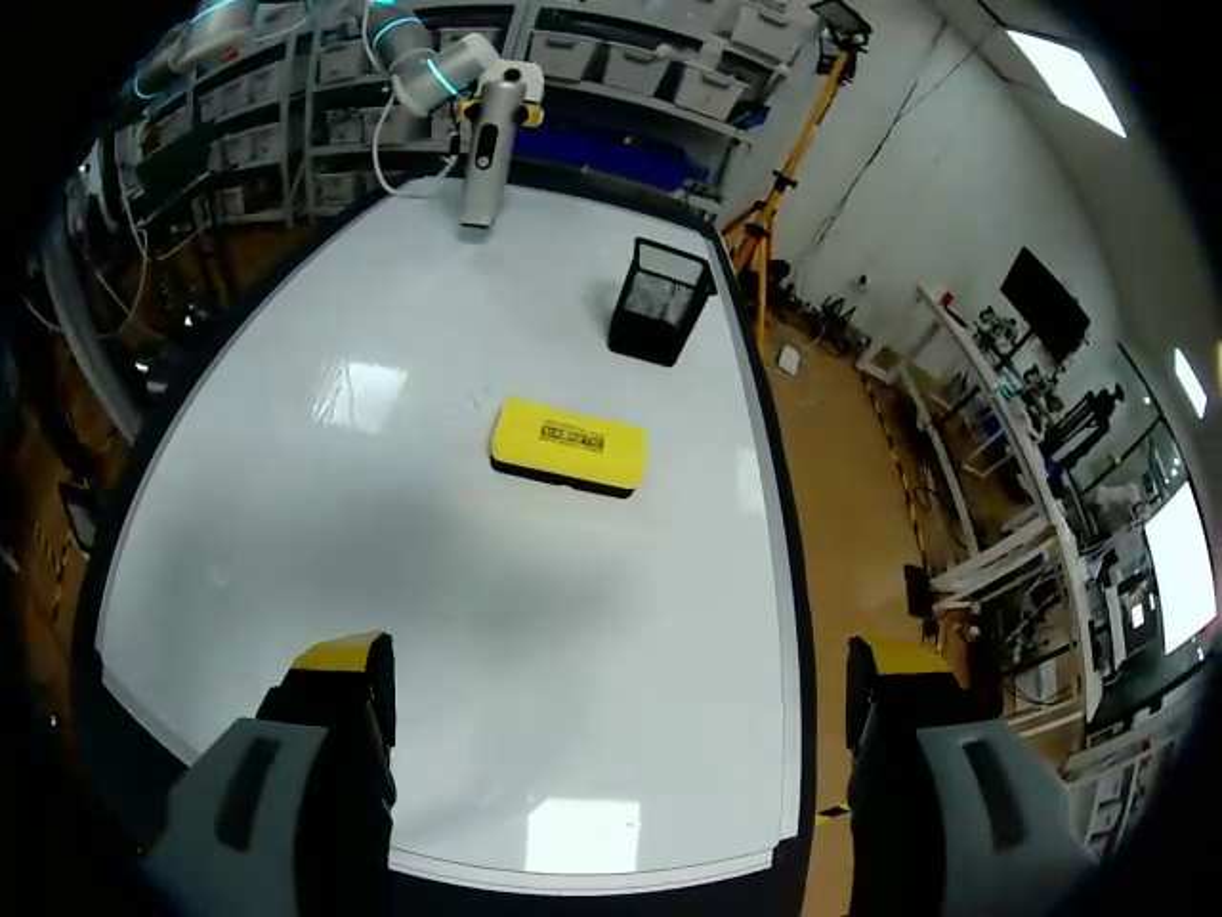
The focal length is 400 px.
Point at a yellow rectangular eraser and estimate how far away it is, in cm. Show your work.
Location: (545, 444)
Edge pixels: (496, 431), (644, 467)
Size in the image = √((644 − 496)² + (467 − 431)²) = 152 px
Real size ≈ 10.9 cm
Depth = focal length × real size / size in the image = 400 × 10.9 / 152 = 28.7 cm
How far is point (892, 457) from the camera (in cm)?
183.5
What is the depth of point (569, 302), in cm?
41.9
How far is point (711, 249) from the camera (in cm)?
63.2
